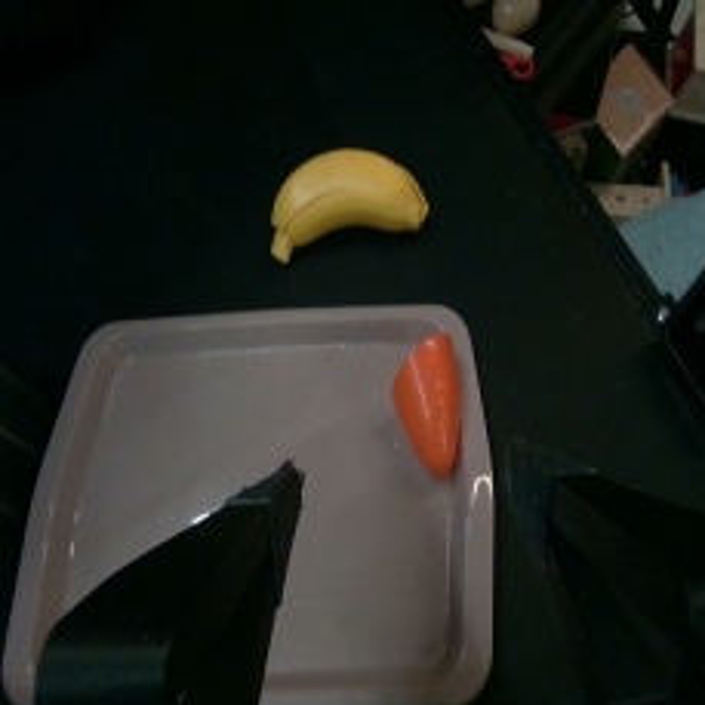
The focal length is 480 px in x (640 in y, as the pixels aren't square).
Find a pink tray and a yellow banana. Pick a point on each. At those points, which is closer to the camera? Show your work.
Pink tray: pixel (186, 463), depth: about 26.2 cm
Yellow banana: pixel (346, 201), depth: about 29.5 cm
Compare the depths: 26.2 < 29.5
Closer: pink tray
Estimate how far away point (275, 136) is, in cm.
34.9
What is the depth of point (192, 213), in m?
0.328
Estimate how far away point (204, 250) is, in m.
0.316
